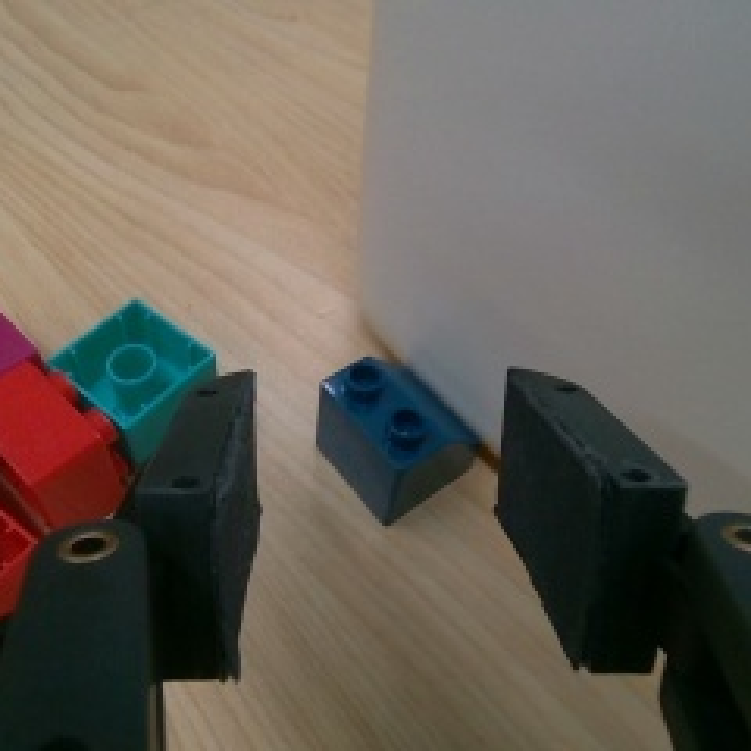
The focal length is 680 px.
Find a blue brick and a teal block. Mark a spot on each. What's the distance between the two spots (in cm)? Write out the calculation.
Blue brick: pixel (395, 442), depth ≈ 16.4 cm
Teal block: pixel (132, 367), depth ≈ 18.4 cm
Gap across the image ≈ 7.1 cm
Depth gap = 18.4 − 16.4 = 2.0 cm
Total distance = √(gap across the image² + depth gap²) = √(7.1² + 2.0²) = 7.4 cm
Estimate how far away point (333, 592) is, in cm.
16.6
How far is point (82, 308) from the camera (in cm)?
21.8
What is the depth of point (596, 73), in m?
0.086
